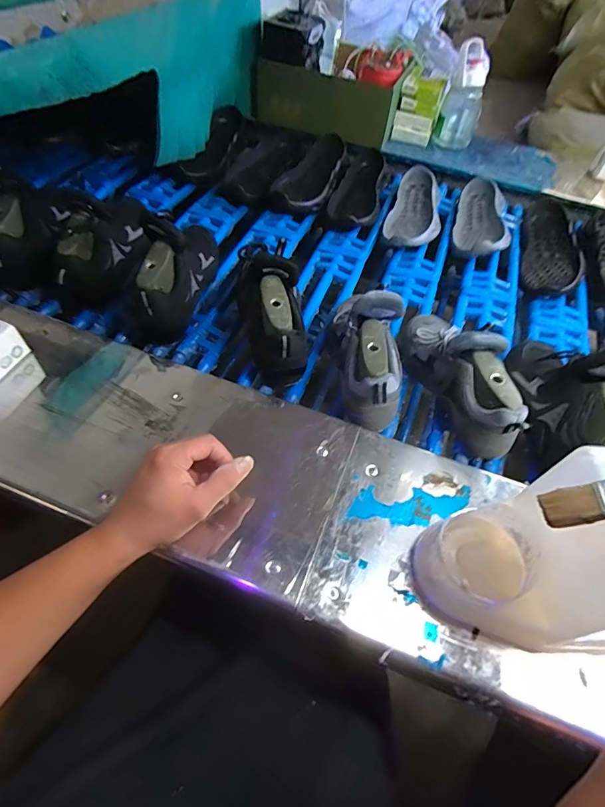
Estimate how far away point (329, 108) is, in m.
0.949
